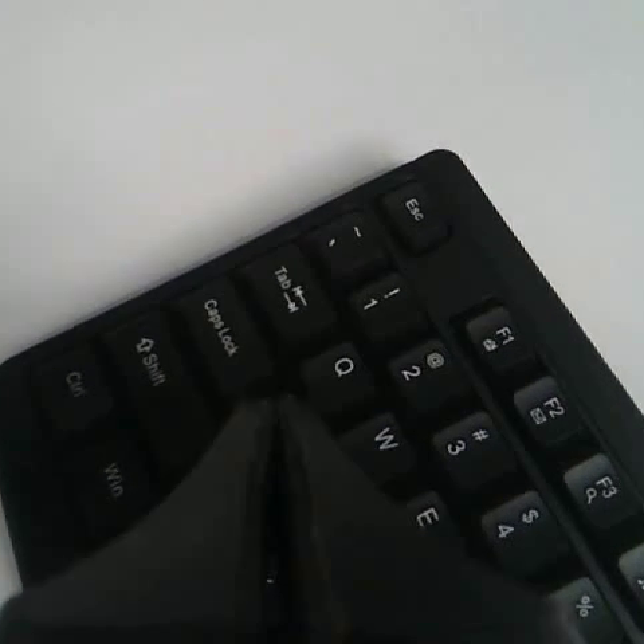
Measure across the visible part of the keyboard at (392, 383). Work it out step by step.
Actual size ≈ 14.3 cm
Edge pixels: (34, 346), (637, 409)
Apparent size = sqrt((637 - 34)^2 + (409 - 346)^2) = 606 px
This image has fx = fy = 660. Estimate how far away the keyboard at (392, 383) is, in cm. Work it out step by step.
Depth = focal length * actual size / apparent size = 660 * 14.3 / 606 = 15.6 cm
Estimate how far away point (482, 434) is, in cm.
14.8
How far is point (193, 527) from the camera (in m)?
0.07
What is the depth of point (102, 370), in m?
0.16
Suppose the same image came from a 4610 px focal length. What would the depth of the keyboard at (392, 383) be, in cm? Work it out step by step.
Depth = focal length * actual size / apparent size = 4610 * 14.3 / 606 = 108.8 cm
